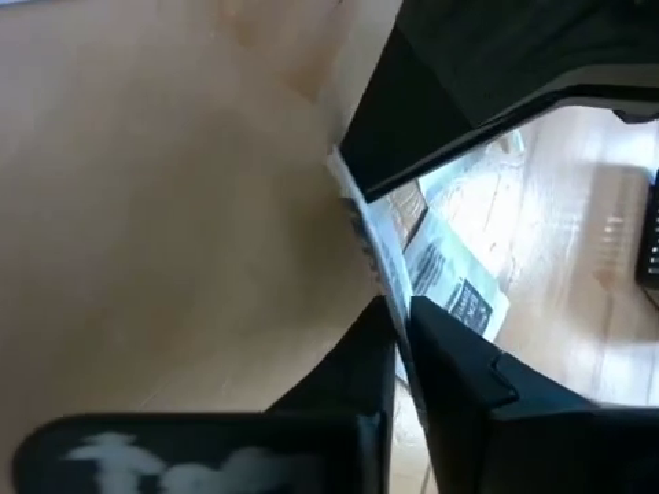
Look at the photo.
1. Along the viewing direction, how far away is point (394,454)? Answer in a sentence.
From the look of it, point (394,454) is 131 mm from the camera.
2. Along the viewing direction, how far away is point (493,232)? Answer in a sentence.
From the look of it, point (493,232) is 162 mm from the camera.
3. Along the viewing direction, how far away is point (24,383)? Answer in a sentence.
From the look of it, point (24,383) is 77 mm from the camera.
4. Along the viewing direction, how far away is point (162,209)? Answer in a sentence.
From the look of it, point (162,209) is 90 mm from the camera.
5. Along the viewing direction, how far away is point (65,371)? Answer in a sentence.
From the look of it, point (65,371) is 80 mm from the camera.
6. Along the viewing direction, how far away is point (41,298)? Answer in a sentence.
From the look of it, point (41,298) is 78 mm from the camera.
